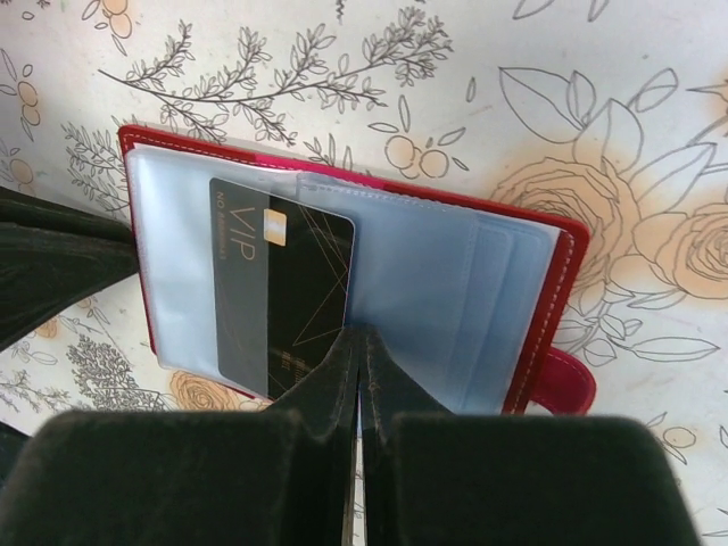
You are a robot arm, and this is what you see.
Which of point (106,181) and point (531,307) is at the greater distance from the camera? Seen from the camera, of point (106,181) and point (531,307) the further one is point (106,181).
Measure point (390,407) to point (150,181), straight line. Going straight from point (390,407) to point (150,181) covers 125 mm.
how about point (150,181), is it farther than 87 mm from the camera yes
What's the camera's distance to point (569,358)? The estimated depth of point (569,358) from the camera is 137 mm.
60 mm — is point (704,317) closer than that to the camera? no
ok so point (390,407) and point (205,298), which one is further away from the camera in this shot When point (390,407) and point (205,298) are compared by camera distance, the farther is point (205,298).
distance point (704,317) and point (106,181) From point (704,317) to point (106,181) it is 208 mm.
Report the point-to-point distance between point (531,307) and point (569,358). Going straight from point (531,307) to point (569,358) covers 23 mm.
